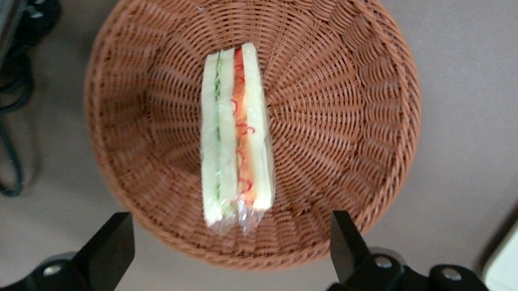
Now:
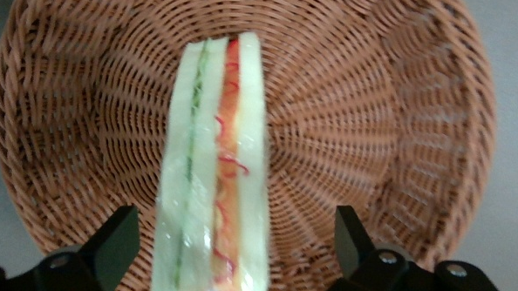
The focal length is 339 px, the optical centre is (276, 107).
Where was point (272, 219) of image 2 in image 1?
[280, 174]
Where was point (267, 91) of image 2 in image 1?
[265, 82]
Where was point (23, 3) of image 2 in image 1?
[102, 41]
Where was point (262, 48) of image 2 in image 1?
[258, 52]
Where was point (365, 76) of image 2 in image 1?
[333, 64]
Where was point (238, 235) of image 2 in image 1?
[252, 167]
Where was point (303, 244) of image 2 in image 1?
[304, 192]
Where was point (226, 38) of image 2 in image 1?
[233, 49]
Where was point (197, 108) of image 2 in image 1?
[219, 96]
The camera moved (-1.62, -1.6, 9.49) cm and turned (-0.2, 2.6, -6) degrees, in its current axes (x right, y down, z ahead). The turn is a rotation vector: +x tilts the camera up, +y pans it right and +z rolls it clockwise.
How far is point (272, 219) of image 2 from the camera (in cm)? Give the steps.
Match in image 1: (280, 174)
Lens distortion: small
Corrected for the turn = (280, 174) rotated by (0.2, -2.6, 6) degrees = (258, 172)
Shift in y = 172 - 219 = -47 px
Pixels from centre = 172 - 107 = 65 px
Depth = (focal length × move down - pixels from centre × move ahead) / shift = (339 × (-1.6) - 65 × 9.49) / (-47) = (-542.4 - 616.85) / (-47) = -1159.25 / (-47) = 24.7 cm
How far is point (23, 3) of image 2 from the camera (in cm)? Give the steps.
Match in image 1: (102, 41)
Lens distortion: small
Corrected for the turn = (102, 41) rotated by (0.2, -2.6, 6) degrees = (90, 19)
Shift in x = 90 - 23 = 67 px
Pixels from centre = 90 - 276 = -186 px
Depth = (focal length × move right - pixels from centre × move ahead) / shift = (339 × (-1.62) - (-186) × 9.49) / 67 = (-549.18 - (-1765.14)) / 67 = 1215.96 / 67 = 18.1 cm
